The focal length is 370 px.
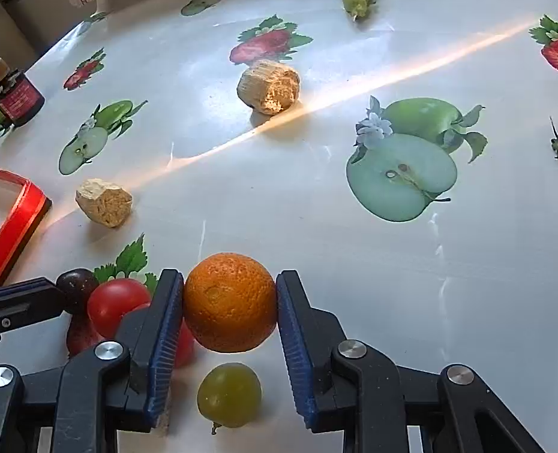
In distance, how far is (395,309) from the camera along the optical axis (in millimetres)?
155

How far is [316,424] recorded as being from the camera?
7.2 cm

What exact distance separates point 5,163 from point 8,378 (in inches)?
15.74

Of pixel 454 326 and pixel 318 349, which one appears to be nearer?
pixel 318 349

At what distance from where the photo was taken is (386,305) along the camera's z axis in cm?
15.7

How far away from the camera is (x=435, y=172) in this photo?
184 millimetres

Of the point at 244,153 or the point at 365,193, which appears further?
the point at 244,153

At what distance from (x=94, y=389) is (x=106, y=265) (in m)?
0.164

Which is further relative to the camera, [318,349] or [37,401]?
[318,349]

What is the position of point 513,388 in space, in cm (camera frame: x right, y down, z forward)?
(9.8, 6.9, 11.9)

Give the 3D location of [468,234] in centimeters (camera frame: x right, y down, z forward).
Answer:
(9.1, 0.6, 16.1)

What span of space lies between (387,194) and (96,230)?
0.188m

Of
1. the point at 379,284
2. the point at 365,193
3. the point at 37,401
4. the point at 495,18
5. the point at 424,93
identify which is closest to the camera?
the point at 37,401

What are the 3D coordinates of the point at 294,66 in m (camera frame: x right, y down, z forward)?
(0.015, -0.123, 0.266)

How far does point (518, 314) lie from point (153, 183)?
0.230 meters

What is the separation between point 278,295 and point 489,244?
0.107 meters

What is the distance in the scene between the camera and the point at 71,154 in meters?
0.299

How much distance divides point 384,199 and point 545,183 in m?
0.092

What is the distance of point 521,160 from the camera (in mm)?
170

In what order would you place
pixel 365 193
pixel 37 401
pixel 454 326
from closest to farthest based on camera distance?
pixel 37 401 < pixel 454 326 < pixel 365 193

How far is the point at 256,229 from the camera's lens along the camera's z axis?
0.197 metres

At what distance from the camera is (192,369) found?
164 mm

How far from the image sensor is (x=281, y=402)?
5.76 inches
